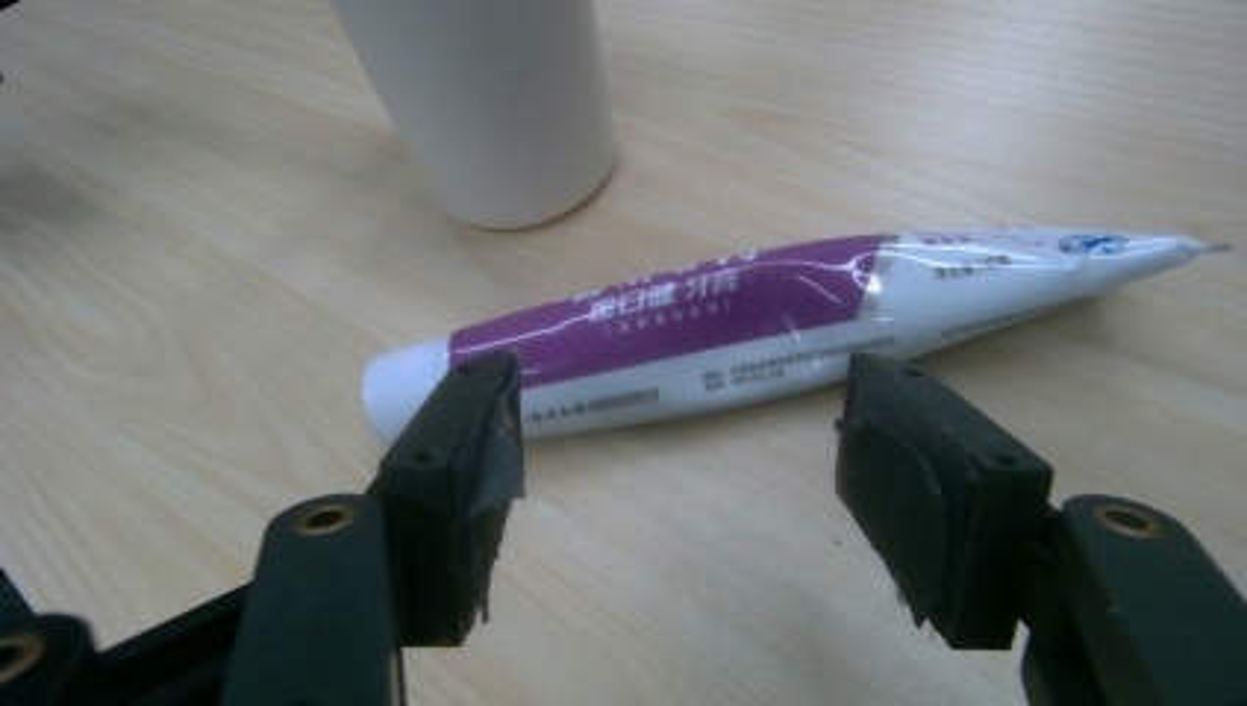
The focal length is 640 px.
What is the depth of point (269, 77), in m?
0.32
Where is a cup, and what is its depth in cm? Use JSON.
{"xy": [492, 101], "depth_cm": 17.8}
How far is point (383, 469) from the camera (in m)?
0.07
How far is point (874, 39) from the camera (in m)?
0.26
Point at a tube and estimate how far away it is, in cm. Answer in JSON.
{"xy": [736, 333], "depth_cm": 15.3}
